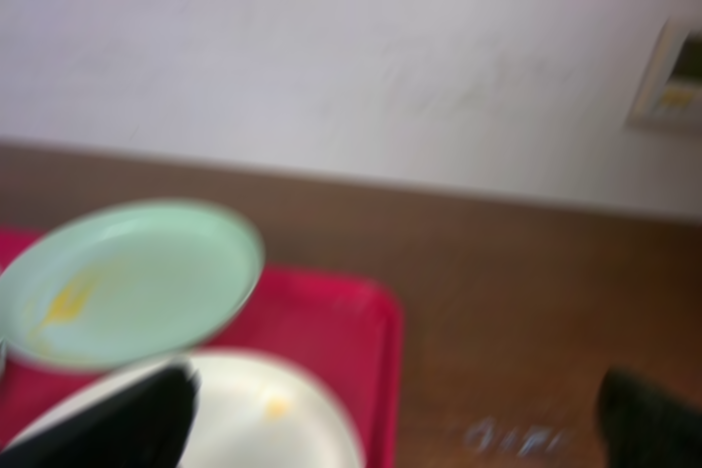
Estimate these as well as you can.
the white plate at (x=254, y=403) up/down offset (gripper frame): down 14.0 centimeters
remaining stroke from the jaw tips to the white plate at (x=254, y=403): 12.7 centimeters
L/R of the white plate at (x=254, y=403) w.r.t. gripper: left
